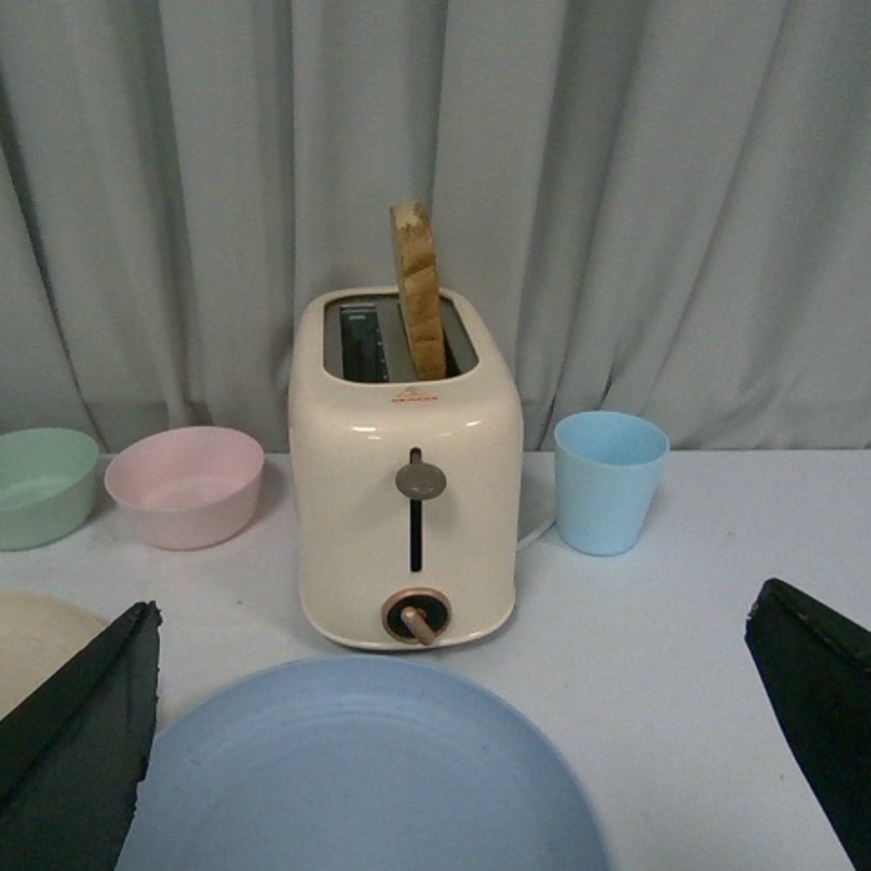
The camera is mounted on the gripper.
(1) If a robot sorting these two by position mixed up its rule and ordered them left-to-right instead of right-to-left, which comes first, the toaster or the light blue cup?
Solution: the toaster
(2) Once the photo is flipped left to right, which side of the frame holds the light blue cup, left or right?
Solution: left
